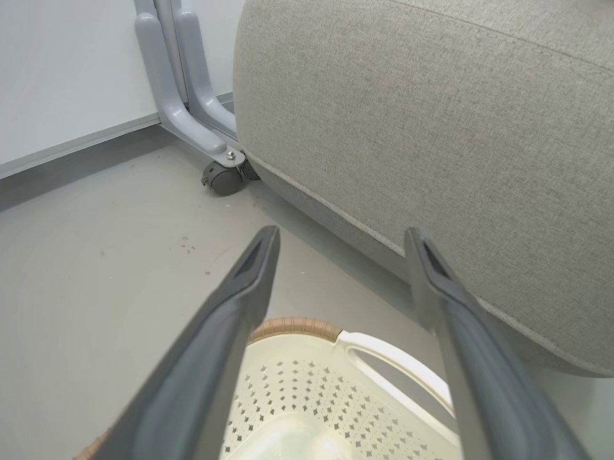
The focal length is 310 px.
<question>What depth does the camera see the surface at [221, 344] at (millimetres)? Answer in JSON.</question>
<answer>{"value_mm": 67}</answer>
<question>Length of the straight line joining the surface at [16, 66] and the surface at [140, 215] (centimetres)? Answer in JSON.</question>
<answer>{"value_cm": 24.4}</answer>
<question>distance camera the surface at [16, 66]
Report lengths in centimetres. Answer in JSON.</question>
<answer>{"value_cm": 40.5}</answer>
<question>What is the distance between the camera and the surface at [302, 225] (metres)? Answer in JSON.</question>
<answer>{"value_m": 0.509}</answer>
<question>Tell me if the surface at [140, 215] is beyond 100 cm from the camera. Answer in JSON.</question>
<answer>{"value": false}</answer>
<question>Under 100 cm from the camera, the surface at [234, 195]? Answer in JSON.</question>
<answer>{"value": true}</answer>
